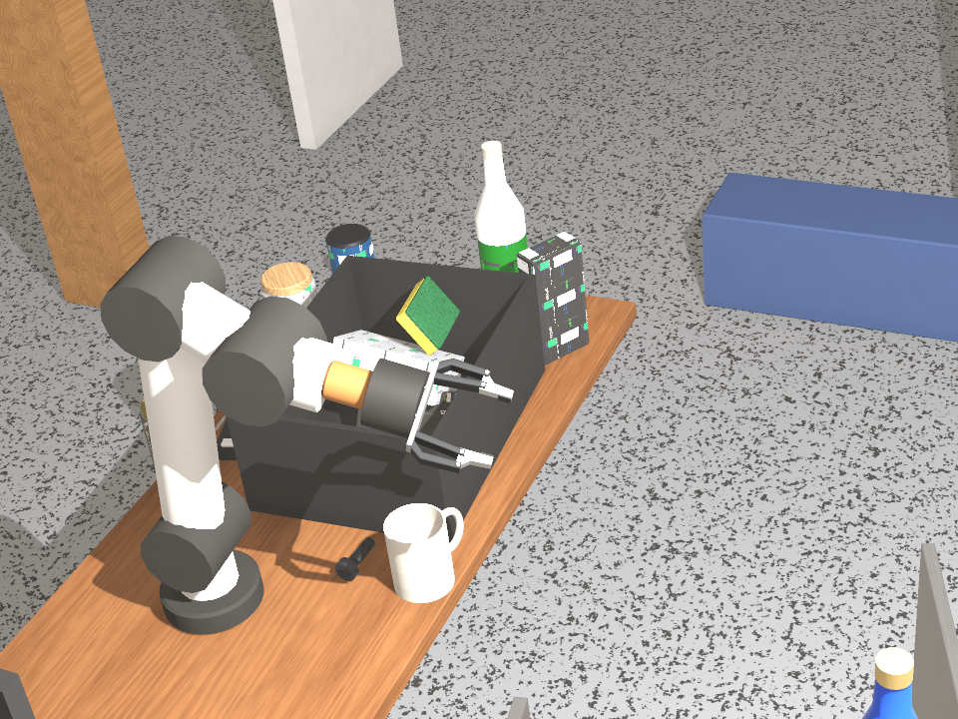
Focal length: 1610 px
range to the surface at (525, 501) ... 315 centimetres.
range to the bolt @ (351, 563) ... 207 centimetres.
range to the surface at (570, 566) ... 299 centimetres.
range to the surface at (713, 100) ... 448 centimetres.
range to the box @ (558, 294) ... 238 centimetres.
